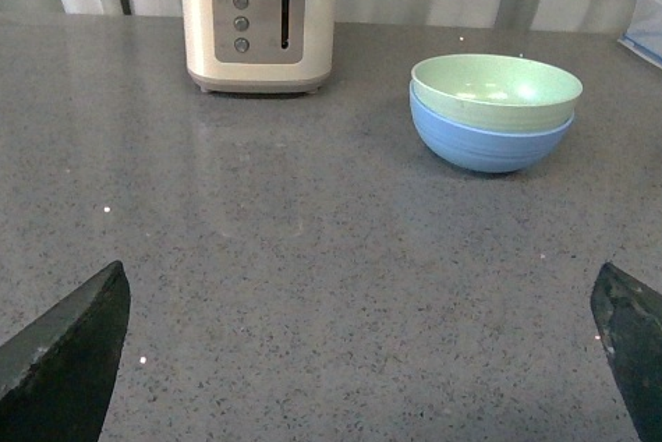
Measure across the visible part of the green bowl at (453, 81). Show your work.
Real span ≈ 12.2 cm
Opposite edges: (413, 84), (576, 102)
Span in the image = sqrt((576 - 413)^2 + (102 - 84)^2) = 164 px
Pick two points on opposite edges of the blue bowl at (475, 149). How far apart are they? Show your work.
Real span ≈ 10.9 cm
Opposite edges: (414, 122), (553, 149)
Span in the image = sqrt((553 - 414)^2 + (149 - 122)^2) = 142 px
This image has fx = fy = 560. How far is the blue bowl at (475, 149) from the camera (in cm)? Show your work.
Distance = focal length * real span / span in the image = 560 * 10.9 / 142 = 43.0 cm
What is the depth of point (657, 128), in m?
0.55
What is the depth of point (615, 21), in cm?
79.6
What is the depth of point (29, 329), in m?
0.08
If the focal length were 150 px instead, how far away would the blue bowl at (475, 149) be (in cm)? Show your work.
Distance = focal length * real span / span in the image = 150 * 10.9 / 142 = 11.5 cm
